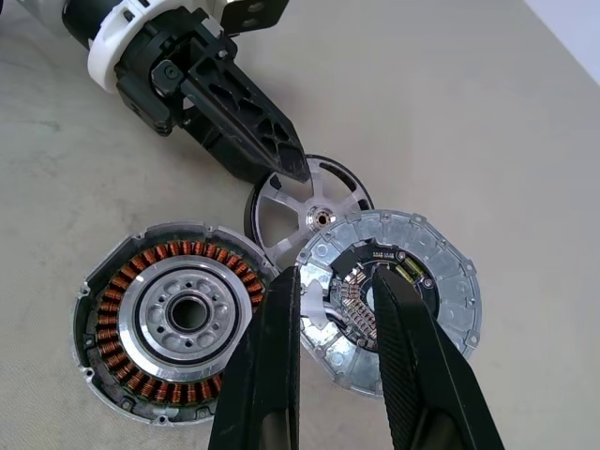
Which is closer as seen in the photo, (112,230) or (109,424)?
(109,424)

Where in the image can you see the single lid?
[422, 282]

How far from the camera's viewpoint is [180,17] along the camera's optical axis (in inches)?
6.86

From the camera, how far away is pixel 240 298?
186 millimetres

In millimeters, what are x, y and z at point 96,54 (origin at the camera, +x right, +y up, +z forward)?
(-93, 81, 173)

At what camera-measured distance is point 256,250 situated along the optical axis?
0.638 feet

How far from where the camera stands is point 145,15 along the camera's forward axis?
0.165m

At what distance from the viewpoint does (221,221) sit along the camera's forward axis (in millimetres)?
232

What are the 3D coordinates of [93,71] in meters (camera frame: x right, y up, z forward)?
(-0.099, 0.077, 0.182)

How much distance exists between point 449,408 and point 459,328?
0.258 feet

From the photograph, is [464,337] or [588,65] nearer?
[464,337]

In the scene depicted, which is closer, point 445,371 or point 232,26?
point 445,371

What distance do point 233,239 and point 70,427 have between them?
0.359ft

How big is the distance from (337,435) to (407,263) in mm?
88

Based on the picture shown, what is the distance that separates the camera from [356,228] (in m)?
0.153

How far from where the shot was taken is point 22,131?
224 millimetres

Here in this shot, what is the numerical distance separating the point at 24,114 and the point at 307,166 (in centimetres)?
18.2

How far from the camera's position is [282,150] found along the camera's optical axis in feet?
0.629
